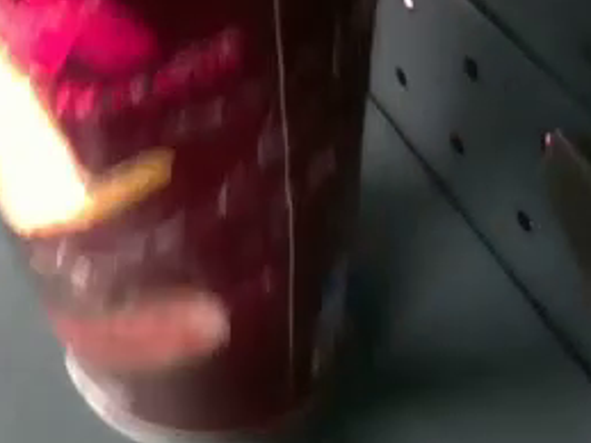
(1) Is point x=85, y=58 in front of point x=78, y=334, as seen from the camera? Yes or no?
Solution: yes
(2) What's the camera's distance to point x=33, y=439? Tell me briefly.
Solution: Around 0.172 m.
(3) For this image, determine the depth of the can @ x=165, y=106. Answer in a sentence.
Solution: The camera is 0.084 m from the can @ x=165, y=106.
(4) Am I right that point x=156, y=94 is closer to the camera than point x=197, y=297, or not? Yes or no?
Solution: yes
